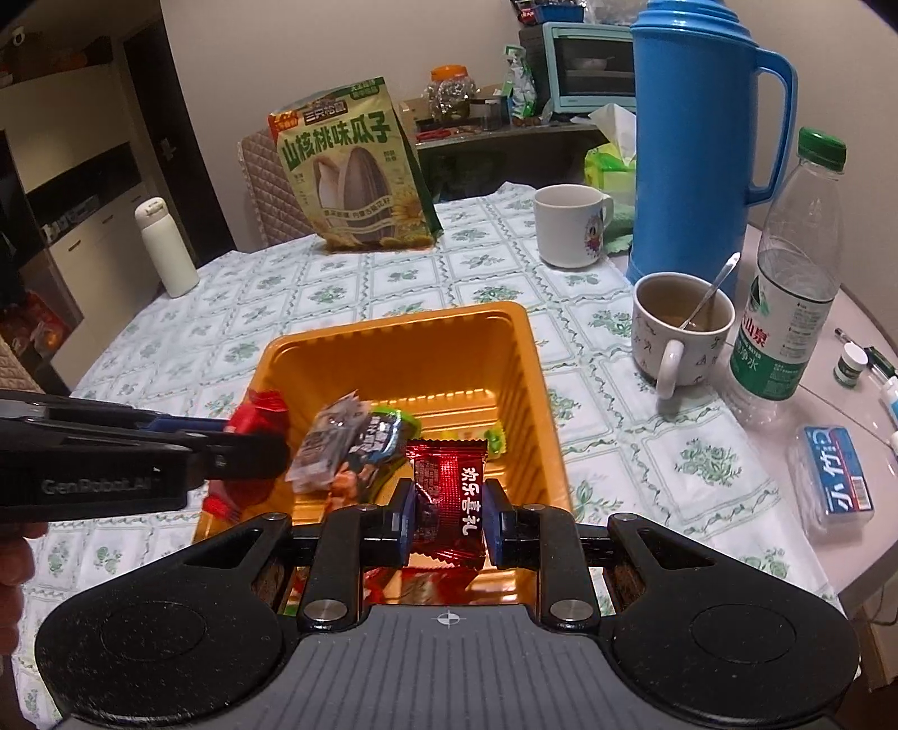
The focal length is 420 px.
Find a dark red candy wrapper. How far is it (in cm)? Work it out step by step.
Pixel: (447, 467)
Endpoints: (445, 562), (446, 441)
Span in pixels = √((446 − 445)² + (562 − 441)²) = 121 px
Physical span ≈ 4.2 cm
Distance from the camera = focal length × physical span ÷ span in pixels = 420 × 4.2 ÷ 121 = 14.6 cm
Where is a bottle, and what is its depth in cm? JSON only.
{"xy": [793, 292], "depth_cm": 18.8}
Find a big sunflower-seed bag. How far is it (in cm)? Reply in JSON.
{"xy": [351, 165], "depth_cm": 48.6}
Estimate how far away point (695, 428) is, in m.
0.28
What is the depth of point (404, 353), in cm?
33.5
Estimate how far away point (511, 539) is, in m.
0.09
